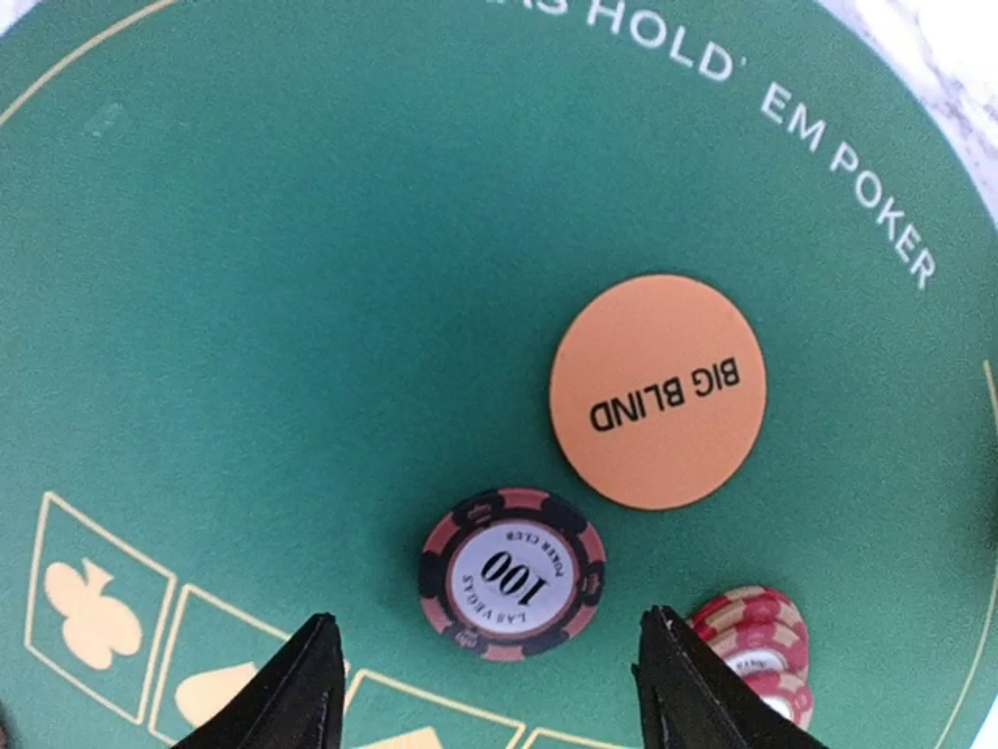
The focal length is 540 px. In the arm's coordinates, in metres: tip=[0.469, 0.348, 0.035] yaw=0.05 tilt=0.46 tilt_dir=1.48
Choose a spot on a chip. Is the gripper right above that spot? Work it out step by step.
Chip: pixel (512, 573)
Where the gripper would land: (488, 614)
Gap right in the picture ~ 0.005 m
Gap up in the picture ~ 0.009 m
Picture right, in the arm's axes = (cos(yaw), sin(yaw)) = (cos(0.05), sin(0.05)) = (0.999, 0.050)
Picture up, in the arm's axes = (-sin(yaw), cos(yaw)) = (-0.050, 0.999)
Move = gap right * picture right + gap up * picture up = 0.005 * (0.999, 0.050) + 0.009 * (-0.050, 0.999) = (0.005, 0.009) m
Goal = tip + move = (0.469, 0.348) + (0.005, 0.009) = (0.474, 0.357) m
Distance to move = sqrt(0.005**2 + 0.009**2) = 0.010 m
Lined up (within 0.02 m)? 0.010 < 0.02, so yes
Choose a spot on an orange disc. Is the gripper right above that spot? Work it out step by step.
Orange disc: pixel (658, 390)
Where the gripper would land: (488, 614)
Gap right in the picture ~ 0.036 m
Gap up in the picture ~ 0.046 m
Picture right, in the arm's axes = (cos(yaw), sin(yaw)) = (cos(0.05), sin(0.05)) = (0.999, 0.050)
Picture up, in the arm's axes = (-sin(yaw), cos(yaw)) = (-0.050, 0.999)
Move = gap right * picture right + gap up * picture up = 0.036 * (0.999, 0.050) + 0.046 * (-0.050, 0.999) = (0.034, 0.048) m
Goal = tip + move = (0.469, 0.348) + (0.034, 0.048) = (0.503, 0.396) m
Distance to move = sqrt(0.034**2 + 0.048**2) = 0.059 m
Lined up (within 0.02 m)? 0.059 >= 0.02, so no
